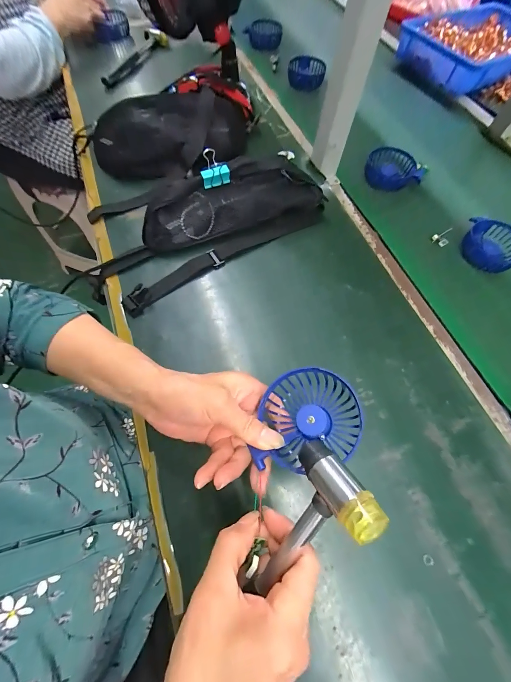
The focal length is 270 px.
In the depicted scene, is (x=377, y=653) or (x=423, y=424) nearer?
(x=377, y=653)

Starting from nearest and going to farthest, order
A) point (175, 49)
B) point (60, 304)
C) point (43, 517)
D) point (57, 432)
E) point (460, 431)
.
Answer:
point (43, 517)
point (57, 432)
point (60, 304)
point (460, 431)
point (175, 49)

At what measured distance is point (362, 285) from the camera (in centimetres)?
42.0

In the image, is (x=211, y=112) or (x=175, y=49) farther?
(x=175, y=49)

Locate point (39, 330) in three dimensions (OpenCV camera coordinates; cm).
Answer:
(-21.7, -1.1, 27.5)

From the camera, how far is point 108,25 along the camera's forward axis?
2.150 ft

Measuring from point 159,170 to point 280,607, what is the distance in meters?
0.594

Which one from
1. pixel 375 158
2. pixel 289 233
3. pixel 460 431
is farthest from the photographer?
pixel 375 158

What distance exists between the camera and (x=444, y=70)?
0.620 meters

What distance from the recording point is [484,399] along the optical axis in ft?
1.155

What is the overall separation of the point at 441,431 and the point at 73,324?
0.437 meters

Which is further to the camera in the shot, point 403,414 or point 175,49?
point 175,49

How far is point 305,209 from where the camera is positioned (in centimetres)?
44.6

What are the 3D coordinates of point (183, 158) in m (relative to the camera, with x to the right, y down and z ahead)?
(-0.126, -0.321, 0.481)

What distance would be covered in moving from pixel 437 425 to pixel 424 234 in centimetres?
33.0

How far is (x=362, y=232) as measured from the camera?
463mm

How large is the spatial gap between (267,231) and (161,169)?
23.1 centimetres

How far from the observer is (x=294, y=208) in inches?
17.47

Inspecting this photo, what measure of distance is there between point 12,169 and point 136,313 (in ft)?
2.547

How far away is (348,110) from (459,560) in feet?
1.934

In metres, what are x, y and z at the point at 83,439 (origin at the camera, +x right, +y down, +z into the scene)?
(-0.167, 0.095, 0.265)

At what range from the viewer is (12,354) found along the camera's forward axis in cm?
27.8

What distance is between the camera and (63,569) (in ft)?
0.677
